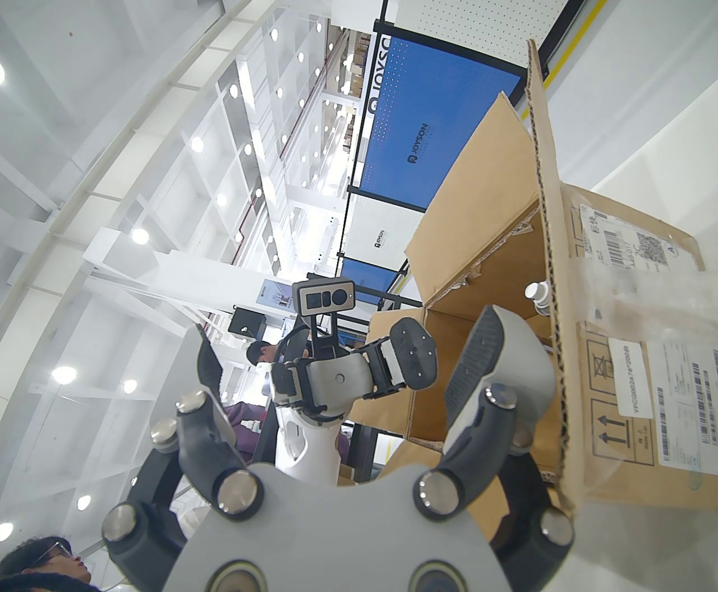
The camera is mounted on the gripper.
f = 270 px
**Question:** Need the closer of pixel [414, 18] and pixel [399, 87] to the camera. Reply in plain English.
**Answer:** Of pixel [414, 18] and pixel [399, 87], the lower depth value goes to pixel [414, 18].

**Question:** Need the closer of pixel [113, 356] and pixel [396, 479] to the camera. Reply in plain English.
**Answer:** Of pixel [113, 356] and pixel [396, 479], the lower depth value goes to pixel [396, 479].

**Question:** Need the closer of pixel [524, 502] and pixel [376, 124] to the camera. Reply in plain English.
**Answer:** Of pixel [524, 502] and pixel [376, 124], the lower depth value goes to pixel [524, 502].

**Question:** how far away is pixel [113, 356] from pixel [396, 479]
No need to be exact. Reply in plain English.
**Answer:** In the real scene, pixel [396, 479] and pixel [113, 356] are separated by 4.9 meters, point to point.

